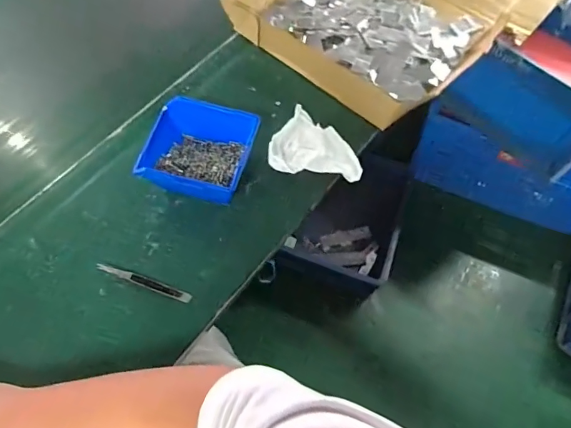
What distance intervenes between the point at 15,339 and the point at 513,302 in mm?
1266

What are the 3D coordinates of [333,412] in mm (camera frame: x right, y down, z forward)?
(32, 136, 304)

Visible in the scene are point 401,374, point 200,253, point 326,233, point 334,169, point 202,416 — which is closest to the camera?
point 202,416

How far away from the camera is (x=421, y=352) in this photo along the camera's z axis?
1302 mm

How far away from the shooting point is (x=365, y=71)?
2.198 feet

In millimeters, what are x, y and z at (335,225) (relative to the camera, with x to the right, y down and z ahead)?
(153, 36, 1409)

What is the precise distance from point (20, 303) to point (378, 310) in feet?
3.417

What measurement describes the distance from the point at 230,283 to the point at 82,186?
0.239 m

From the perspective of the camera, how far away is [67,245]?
52.3cm

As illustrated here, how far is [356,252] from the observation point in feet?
4.562

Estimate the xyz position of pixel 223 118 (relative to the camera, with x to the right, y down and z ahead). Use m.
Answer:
(-0.088, -0.133, 0.608)

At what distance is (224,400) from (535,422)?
1.137 meters

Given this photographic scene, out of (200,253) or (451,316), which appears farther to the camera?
(451,316)

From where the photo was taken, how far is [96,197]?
557 mm

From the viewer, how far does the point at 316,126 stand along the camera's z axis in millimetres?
628

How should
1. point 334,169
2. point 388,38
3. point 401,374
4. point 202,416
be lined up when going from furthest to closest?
1. point 401,374
2. point 388,38
3. point 334,169
4. point 202,416

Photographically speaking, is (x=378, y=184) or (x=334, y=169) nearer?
(x=334, y=169)

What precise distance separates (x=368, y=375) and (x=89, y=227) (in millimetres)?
987

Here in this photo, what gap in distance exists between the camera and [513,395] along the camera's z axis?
121.7cm

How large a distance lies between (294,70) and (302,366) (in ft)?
3.004

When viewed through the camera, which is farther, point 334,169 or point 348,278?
point 348,278

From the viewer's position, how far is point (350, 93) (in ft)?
2.142

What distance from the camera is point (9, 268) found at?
499mm
